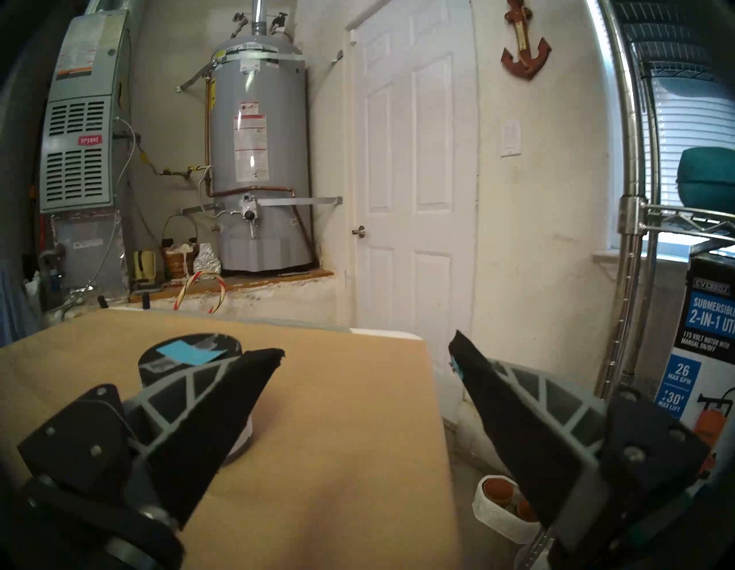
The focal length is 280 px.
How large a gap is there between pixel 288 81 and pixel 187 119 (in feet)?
2.657

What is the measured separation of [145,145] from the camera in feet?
5.381

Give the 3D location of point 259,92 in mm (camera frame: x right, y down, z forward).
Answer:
(-603, -1089, 1508)

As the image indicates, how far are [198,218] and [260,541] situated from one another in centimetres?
206.1

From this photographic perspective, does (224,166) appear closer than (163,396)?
No

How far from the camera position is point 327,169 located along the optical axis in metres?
1.757

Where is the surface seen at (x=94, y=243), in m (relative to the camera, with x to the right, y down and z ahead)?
(-1.334, -0.173, 1.172)

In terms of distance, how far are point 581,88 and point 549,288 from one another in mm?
573

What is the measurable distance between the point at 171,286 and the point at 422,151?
1.436 meters

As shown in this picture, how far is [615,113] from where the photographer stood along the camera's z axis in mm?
583

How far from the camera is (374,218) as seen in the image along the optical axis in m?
1.496

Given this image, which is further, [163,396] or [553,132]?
[553,132]

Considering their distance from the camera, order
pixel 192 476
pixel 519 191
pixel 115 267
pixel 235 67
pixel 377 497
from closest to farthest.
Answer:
pixel 192 476 → pixel 377 497 → pixel 519 191 → pixel 115 267 → pixel 235 67

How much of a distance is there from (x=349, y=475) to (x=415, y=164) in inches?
49.02

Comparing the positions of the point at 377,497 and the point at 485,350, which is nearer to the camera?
the point at 377,497

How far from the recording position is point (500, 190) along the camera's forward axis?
878 millimetres

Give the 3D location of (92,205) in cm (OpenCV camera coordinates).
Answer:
(-121.2, -32.5, 103.2)

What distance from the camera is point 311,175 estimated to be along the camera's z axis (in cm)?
192.2

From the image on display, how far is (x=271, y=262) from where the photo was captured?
164.7 cm

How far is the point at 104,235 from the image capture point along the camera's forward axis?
119.5 centimetres

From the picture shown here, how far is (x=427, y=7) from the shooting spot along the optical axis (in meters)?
1.009

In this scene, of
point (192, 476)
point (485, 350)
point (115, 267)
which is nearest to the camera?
point (192, 476)

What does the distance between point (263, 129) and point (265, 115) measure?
0.086 meters
